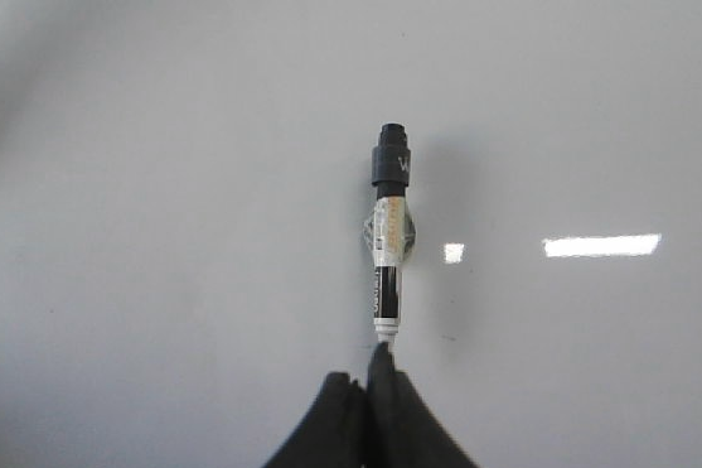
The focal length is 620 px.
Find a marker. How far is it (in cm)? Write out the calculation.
Position in the image: (391, 154)
Endpoints: (391, 124), (391, 346)
Span in pixels = 346 - 124 = 222 px
Actual span ≈ 12.4 cm
Distance = focal length · actual span / span in pixels = 620 · 12.4 / 222 = 34.6 cm
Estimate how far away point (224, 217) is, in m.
0.369
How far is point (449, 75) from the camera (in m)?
0.367
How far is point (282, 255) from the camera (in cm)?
36.5
